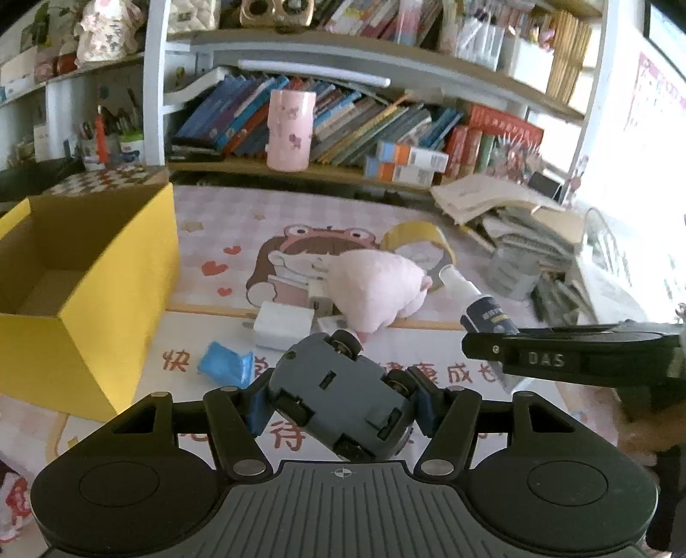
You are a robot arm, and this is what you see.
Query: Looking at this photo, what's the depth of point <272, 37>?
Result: Somewhere near 43.7 cm.
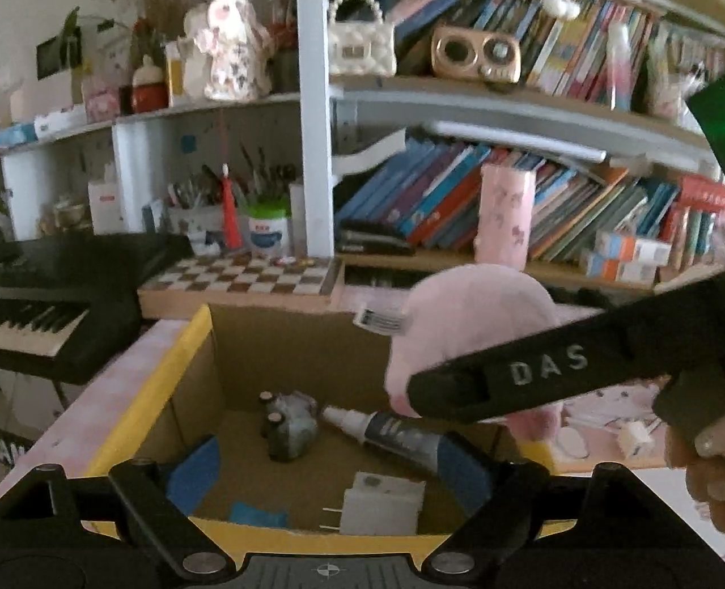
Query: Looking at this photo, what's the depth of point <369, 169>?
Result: Somewhere near 71.4 cm.
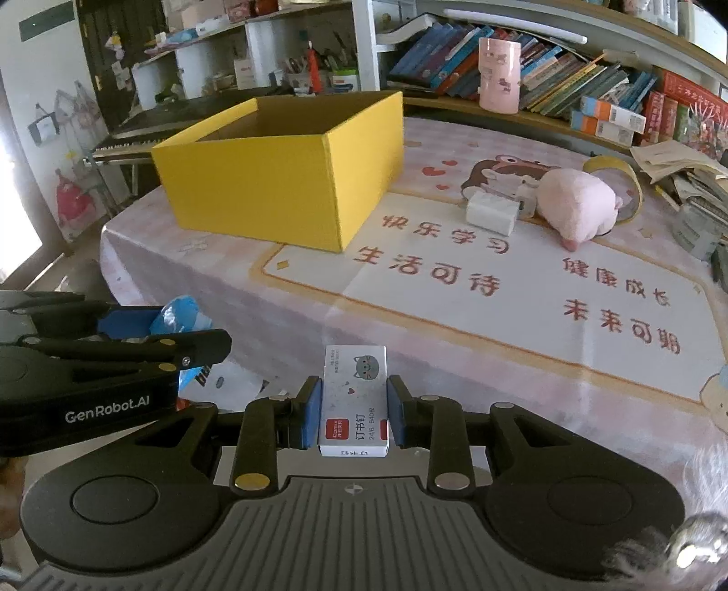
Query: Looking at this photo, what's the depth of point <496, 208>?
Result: Somewhere near 31.6 cm.
